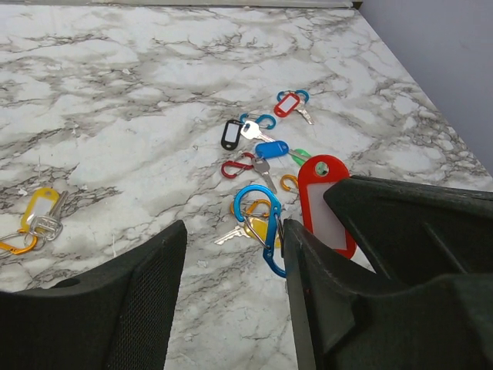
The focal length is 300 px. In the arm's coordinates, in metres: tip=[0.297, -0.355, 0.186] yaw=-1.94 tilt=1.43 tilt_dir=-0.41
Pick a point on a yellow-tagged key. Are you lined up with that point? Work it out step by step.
Yellow-tagged key: pixel (45, 196)
Going straight down, the gripper lands at: (197, 299)
Offset right in the image ≈ -0.157 m
Offset up in the image ≈ 0.088 m
Image right, in the arm's axes = (cos(yaw), sin(yaw)) = (cos(-1.94), sin(-1.94)) = (-0.361, -0.933)
Image up, in the arm's axes = (-sin(yaw), cos(yaw)) = (0.933, -0.361)
Move = offset right × image right + offset up × image up = -0.157 × (-0.361, -0.933) + 0.088 × (0.933, -0.361) = (0.139, 0.115) m
Target = tip + move = (0.297, -0.355) + (0.139, 0.115) = (0.436, -0.240) m
Distance to move = √(0.139² + 0.115²) = 0.180 m
Lined up (within 0.02 m)? 0.180 ≥ 0.02, so no
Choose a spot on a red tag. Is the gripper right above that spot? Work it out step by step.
Red tag: pixel (285, 107)
Going straight down, the gripper lands at: (197, 299)
Offset right in the image ≈ 0.106 m
Offset up in the image ≈ 0.269 m
Image right, in the arm's axes = (cos(yaw), sin(yaw)) = (cos(-1.94), sin(-1.94)) = (-0.361, -0.933)
Image up, in the arm's axes = (-sin(yaw), cos(yaw)) = (0.933, -0.361)
Move = offset right × image right + offset up × image up = 0.106 × (-0.361, -0.933) + 0.269 × (0.933, -0.361) = (0.213, -0.196) m
Target = tip + move = (0.297, -0.355) + (0.213, -0.196) = (0.510, -0.551) m
Distance to move = √(0.213² + (-0.196)²) = 0.289 m
Lined up (within 0.02 m)? 0.289 ≥ 0.02, so no
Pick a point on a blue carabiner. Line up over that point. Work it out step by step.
Blue carabiner: pixel (303, 92)
Going straight down, the gripper lands at: (197, 299)
Offset right in the image ≈ 0.138 m
Offset up in the image ≈ 0.308 m
Image right, in the arm's axes = (cos(yaw), sin(yaw)) = (cos(-1.94), sin(-1.94)) = (-0.361, -0.933)
Image up, in the arm's axes = (-sin(yaw), cos(yaw)) = (0.933, -0.361)
Move = offset right × image right + offset up × image up = 0.138 × (-0.361, -0.933) + 0.308 × (0.933, -0.361) = (0.238, -0.240) m
Target = tip + move = (0.297, -0.355) + (0.238, -0.240) = (0.535, -0.595) m
Distance to move = √(0.238² + (-0.240)²) = 0.338 m
Lined up before moving (within 0.02 m)? 0.338 ≥ 0.02, so no
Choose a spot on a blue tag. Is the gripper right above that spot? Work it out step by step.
Blue tag: pixel (266, 150)
Going straight down, the gripper lands at: (197, 299)
Offset right in the image ≈ 0.073 m
Offset up in the image ≈ 0.184 m
Image right, in the arm's axes = (cos(yaw), sin(yaw)) = (cos(-1.94), sin(-1.94)) = (-0.361, -0.933)
Image up, in the arm's axes = (-sin(yaw), cos(yaw)) = (0.933, -0.361)
Move = offset right × image right + offset up × image up = 0.073 × (-0.361, -0.933) + 0.184 × (0.933, -0.361) = (0.145, -0.135) m
Target = tip + move = (0.297, -0.355) + (0.145, -0.135) = (0.442, -0.490) m
Distance to move = √(0.145² + (-0.135)²) = 0.198 m
Lined up (within 0.02 m)? 0.198 ≥ 0.02, so no
